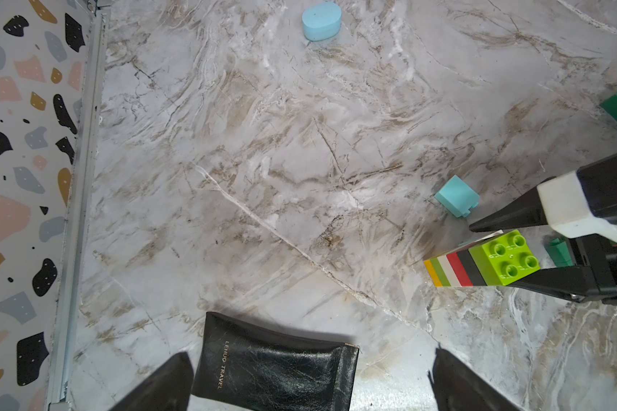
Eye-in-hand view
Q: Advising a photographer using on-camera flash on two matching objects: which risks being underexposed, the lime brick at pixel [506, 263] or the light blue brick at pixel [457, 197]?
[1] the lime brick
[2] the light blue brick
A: [2]
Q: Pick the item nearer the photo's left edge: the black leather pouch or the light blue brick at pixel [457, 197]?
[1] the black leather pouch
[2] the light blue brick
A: [1]
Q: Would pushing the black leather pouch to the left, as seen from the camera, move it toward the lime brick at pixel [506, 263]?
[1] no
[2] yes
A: [1]
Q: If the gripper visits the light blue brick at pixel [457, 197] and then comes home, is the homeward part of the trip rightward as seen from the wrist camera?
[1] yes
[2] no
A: [2]
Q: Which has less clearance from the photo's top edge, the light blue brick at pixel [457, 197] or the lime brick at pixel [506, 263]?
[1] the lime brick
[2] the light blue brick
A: [2]
